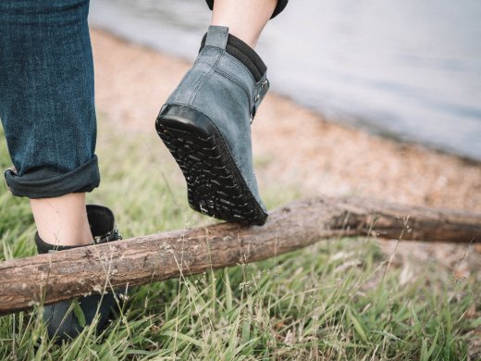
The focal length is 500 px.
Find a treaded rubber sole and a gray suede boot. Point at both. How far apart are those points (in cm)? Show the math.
Treaded rubber sole: at (207, 167), depth ≈ 56.8 cm
Gray suede boot: at (218, 128), depth ≈ 54.6 cm
Gap in the image plane ≈ 4.4 cm
Depth gap = 56.8 - 54.6 = 2.2 cm
Straight-line distance = sqrt(gap in the image plane^2 + depth gap^2) = sqrt(4.4^2 + 2.2^2) = 4.9 cm
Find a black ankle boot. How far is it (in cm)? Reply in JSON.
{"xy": [90, 304], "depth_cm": 62.0}
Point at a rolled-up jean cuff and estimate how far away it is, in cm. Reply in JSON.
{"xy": [54, 181], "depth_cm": 55.2}
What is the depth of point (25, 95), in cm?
53.3
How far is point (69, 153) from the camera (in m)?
0.56
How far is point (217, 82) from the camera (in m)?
0.57
